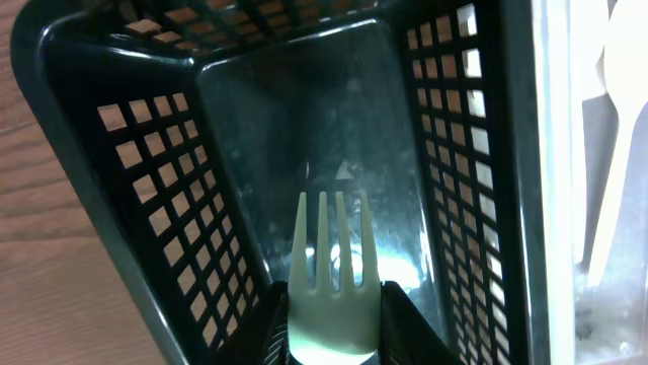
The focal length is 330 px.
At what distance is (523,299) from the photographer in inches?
4.45

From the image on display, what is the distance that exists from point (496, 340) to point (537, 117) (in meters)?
0.10

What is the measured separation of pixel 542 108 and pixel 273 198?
5.19 inches

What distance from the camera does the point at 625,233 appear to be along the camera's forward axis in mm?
199

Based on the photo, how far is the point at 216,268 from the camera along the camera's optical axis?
0.15m

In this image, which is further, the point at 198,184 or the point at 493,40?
the point at 198,184

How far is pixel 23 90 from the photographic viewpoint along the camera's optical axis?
8.2 cm

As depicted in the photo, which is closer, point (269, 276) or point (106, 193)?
point (106, 193)

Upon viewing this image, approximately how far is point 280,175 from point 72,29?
0.357 feet

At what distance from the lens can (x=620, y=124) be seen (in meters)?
0.18

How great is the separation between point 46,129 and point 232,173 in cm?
9.5

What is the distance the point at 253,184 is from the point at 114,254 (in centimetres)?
8.6

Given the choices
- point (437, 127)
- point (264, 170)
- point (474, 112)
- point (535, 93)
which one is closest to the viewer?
point (535, 93)

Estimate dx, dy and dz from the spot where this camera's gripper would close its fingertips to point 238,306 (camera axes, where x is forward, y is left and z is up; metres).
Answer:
(0.064, 0.042, -0.026)

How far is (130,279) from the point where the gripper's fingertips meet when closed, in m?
0.06

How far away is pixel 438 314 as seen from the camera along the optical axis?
0.691 ft

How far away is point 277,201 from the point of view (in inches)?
7.21

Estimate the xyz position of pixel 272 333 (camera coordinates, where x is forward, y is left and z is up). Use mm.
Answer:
(67, 11, -31)

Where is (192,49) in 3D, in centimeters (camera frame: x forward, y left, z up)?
(13.9, 5.7, 5.7)

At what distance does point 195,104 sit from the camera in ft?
0.52

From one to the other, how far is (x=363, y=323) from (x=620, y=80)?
18.9 centimetres

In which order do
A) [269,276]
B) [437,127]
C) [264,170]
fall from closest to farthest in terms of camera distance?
[437,127], [264,170], [269,276]

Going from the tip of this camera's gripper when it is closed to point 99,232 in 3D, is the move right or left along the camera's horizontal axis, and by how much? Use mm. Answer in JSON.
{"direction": "left", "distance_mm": 66}

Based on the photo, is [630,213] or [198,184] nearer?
[198,184]

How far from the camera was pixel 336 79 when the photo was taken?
16.5cm

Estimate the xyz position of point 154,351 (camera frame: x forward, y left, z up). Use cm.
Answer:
(21.8, 11.5, -11.3)

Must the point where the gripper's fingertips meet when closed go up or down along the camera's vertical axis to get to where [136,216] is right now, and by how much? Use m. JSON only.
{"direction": "up", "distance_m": 0.023}
